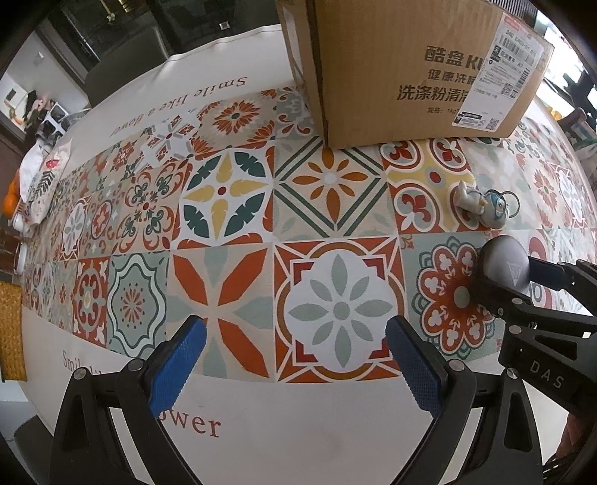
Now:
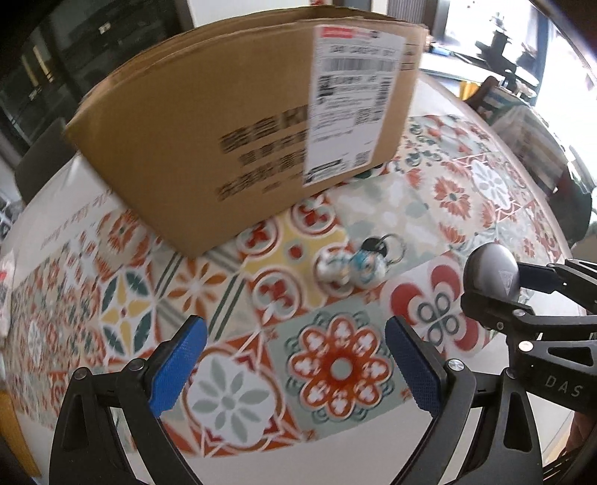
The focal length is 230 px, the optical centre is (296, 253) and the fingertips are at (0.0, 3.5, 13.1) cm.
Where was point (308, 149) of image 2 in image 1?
[469, 93]
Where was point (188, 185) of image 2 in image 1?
[388, 69]
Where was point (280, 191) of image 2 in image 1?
[437, 118]
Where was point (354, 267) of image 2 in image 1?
[490, 202]
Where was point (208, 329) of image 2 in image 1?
[338, 223]
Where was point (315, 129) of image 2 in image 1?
[479, 80]
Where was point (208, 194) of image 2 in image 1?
[394, 87]
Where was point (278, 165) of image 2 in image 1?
[448, 93]
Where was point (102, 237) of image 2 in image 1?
[204, 121]
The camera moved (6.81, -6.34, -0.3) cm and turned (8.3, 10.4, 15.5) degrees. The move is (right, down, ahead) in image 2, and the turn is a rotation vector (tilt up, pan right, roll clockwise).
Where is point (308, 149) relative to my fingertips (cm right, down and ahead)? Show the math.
Match in image 1: (469, 93)
Lens distortion: too large to triangulate
Depth by eye ≈ 14.8 cm
Right of the camera ≈ 0.8 cm
Down from the camera ≈ -7.2 cm
Offset = (right, down, depth) - fingertips = (0.8, -7.2, 14.8) - (0.0, 3.5, 13.1) = (0.8, -10.7, 1.7) cm
Would closing now pinch that exact spot? no
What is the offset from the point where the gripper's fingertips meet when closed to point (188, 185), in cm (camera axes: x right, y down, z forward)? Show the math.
Match in image 1: (388, 69)
Lens distortion: too large to triangulate
Depth by eye ≈ 12.1 cm
Right of the camera ≈ -6.3 cm
Down from the camera ≈ -4.1 cm
Offset = (right, down, depth) - fingertips = (-6.3, -4.1, 12.1) - (0.0, 3.5, 13.1) = (-6.3, -7.6, -1.0) cm
Would closing now pinch that exact spot? no
